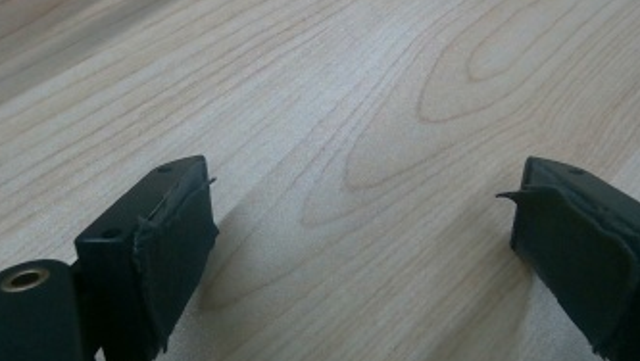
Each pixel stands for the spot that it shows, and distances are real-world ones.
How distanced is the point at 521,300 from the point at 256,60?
0.329 ft

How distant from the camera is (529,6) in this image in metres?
0.139

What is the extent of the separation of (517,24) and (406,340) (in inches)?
4.24

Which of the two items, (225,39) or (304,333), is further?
(225,39)

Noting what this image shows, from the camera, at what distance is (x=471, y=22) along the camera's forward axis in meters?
0.136

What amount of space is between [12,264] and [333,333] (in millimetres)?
81

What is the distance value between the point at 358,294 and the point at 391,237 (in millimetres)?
17

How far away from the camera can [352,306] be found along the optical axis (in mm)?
97

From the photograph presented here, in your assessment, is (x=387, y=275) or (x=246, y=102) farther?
(x=246, y=102)

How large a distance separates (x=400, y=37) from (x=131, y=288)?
0.109 meters

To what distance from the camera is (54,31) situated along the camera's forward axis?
0.453ft

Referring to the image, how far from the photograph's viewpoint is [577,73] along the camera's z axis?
126 mm

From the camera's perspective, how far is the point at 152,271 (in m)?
0.065

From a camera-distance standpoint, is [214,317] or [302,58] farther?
[302,58]

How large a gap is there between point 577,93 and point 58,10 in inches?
6.64

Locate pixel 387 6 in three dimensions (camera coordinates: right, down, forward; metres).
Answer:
(0.023, -0.058, 0.140)

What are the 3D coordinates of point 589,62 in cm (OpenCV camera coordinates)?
(8.4, -3.7, 12.8)

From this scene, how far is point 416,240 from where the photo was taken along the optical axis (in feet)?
0.339

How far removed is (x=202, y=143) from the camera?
0.386 feet

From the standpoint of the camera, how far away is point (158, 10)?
141mm

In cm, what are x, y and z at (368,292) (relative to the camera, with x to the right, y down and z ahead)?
(1.1, 2.7, 9.8)
